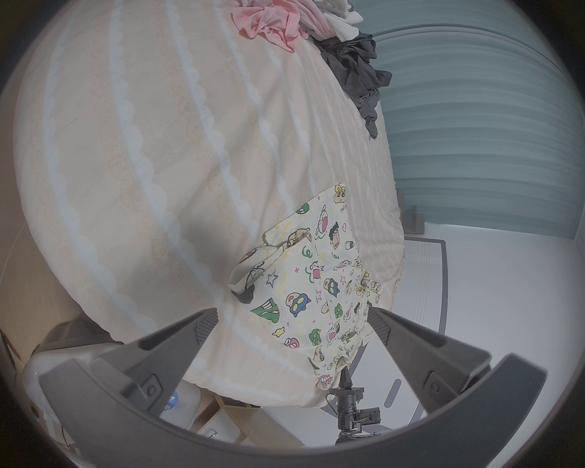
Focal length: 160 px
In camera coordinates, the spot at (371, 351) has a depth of 0.701 meters.
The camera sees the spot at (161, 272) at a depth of 0.115 meters.
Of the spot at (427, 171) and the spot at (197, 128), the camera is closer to the spot at (197, 128).
